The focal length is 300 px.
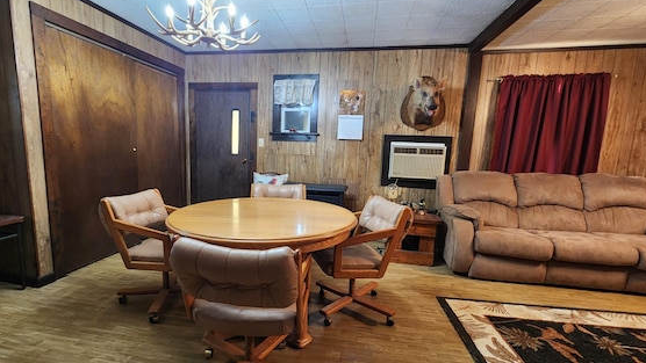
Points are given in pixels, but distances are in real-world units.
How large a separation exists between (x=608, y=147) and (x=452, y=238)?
2355mm

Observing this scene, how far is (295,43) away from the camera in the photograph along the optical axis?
12.5 ft

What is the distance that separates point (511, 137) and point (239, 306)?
378 cm

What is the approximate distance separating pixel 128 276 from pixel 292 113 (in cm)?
269

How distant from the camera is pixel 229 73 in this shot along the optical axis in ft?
13.6

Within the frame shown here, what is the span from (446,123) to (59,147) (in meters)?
4.08

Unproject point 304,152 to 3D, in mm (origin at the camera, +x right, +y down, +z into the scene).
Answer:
(-260, -391, 4144)

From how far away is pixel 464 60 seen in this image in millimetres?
3830

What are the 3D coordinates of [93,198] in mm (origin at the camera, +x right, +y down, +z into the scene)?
(-2235, 171, 2806)

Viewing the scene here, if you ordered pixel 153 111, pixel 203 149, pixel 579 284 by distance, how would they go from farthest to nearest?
pixel 203 149 > pixel 153 111 > pixel 579 284

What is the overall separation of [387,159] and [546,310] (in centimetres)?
224

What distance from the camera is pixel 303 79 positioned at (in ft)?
13.2

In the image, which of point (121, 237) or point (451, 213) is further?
point (451, 213)

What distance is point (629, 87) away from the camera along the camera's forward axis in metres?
3.64

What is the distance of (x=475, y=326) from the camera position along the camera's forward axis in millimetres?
2103

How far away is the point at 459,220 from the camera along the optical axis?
2.98 metres

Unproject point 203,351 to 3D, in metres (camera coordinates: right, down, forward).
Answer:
(-0.70, 0.99, 1.69)

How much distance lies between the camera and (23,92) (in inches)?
85.7

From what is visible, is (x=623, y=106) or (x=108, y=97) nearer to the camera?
(x=108, y=97)

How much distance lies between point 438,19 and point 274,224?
263 cm

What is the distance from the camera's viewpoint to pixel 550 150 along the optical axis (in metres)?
3.69

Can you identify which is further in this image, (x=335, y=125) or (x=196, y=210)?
(x=335, y=125)

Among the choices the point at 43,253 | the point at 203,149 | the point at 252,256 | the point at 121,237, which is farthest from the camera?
the point at 203,149
